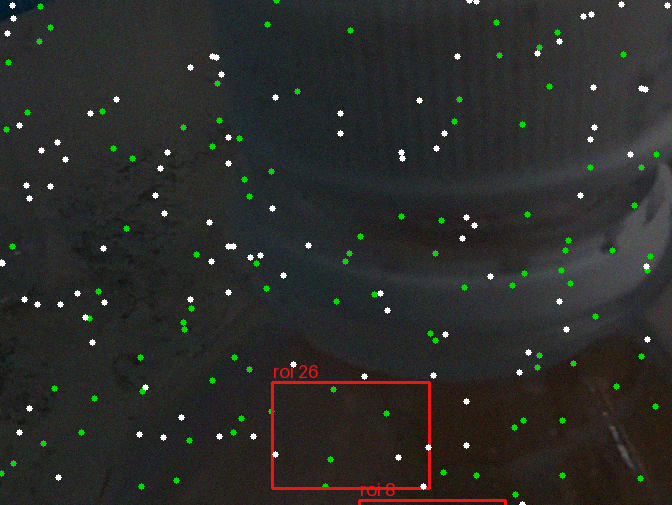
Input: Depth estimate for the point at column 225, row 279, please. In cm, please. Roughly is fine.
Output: About 34 cm
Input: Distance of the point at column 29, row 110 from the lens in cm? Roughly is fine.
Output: About 50 cm
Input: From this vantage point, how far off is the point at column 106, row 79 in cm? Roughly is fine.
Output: About 54 cm
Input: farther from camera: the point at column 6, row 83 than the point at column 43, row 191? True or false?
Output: True
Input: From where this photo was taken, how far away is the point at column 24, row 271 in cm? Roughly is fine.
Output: About 33 cm
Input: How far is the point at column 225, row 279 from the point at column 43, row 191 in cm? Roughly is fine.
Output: About 13 cm
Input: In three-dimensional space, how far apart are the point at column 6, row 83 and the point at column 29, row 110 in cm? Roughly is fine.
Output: About 5 cm
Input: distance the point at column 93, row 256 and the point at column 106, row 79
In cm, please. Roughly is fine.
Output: About 22 cm
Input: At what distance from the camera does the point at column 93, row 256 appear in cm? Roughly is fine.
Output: About 36 cm
